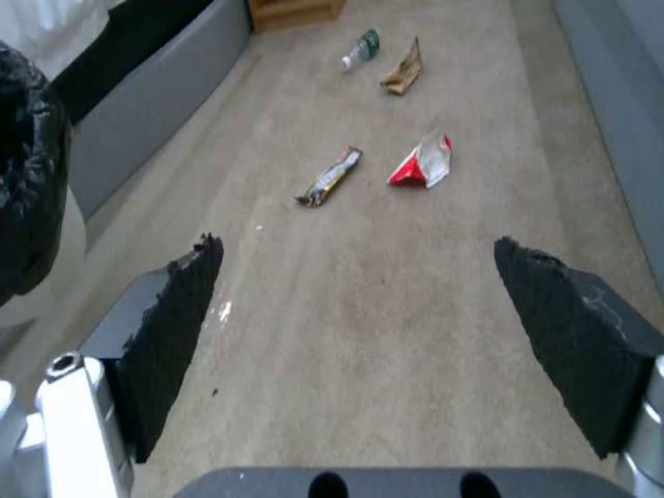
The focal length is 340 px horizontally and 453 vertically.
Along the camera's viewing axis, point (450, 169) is 75 centimetres out.
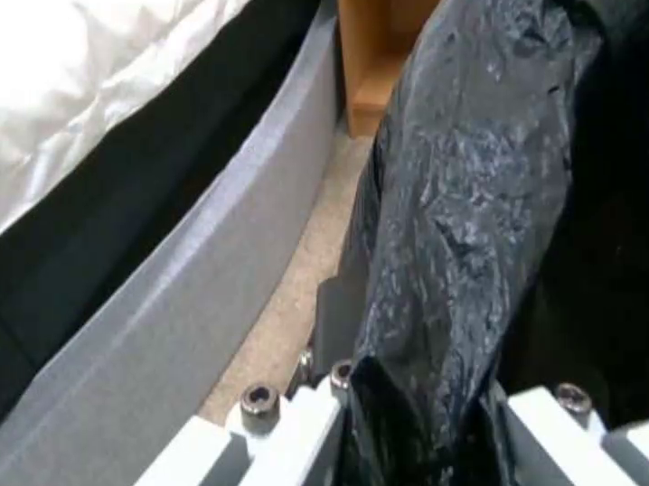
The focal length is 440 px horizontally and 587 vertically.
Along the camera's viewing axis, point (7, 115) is 34 centimetres out.
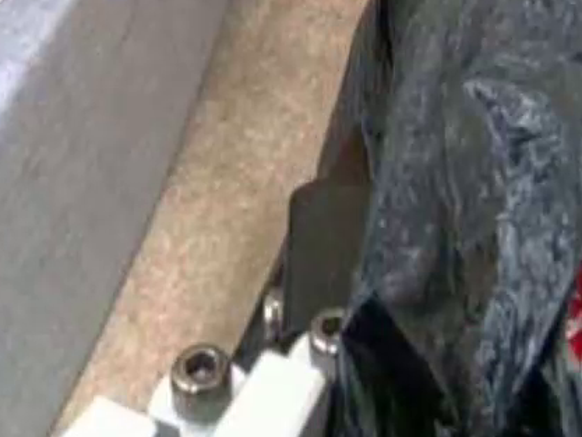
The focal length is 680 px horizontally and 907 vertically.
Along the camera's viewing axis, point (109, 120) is 47 centimetres out.
